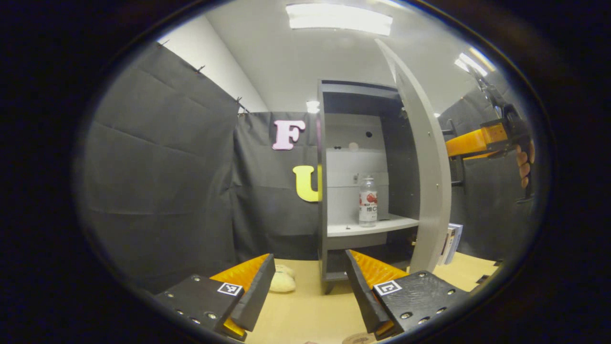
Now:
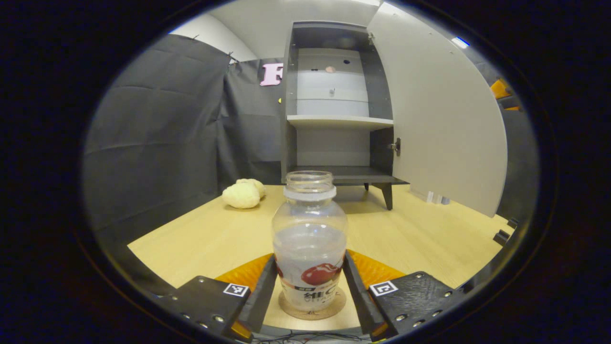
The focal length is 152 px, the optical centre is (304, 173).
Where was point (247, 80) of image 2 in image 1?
[259, 139]
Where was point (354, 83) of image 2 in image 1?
[377, 165]
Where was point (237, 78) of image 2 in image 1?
[248, 136]
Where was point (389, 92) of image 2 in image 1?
[417, 190]
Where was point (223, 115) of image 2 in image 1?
[236, 183]
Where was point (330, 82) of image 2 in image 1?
[354, 165]
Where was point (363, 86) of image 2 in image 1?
[385, 167]
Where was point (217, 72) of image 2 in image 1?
[226, 126]
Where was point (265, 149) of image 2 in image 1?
[282, 222]
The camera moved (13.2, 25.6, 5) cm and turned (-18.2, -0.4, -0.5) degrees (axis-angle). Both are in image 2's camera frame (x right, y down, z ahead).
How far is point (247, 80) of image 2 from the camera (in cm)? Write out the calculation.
In image 1: (259, 139)
Lens distortion: too large to triangulate
Estimated depth ~ 107.2 cm
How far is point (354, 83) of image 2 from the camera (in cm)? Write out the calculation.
In image 1: (377, 165)
Lens distortion: too large to triangulate
Estimated depth ~ 64.6 cm
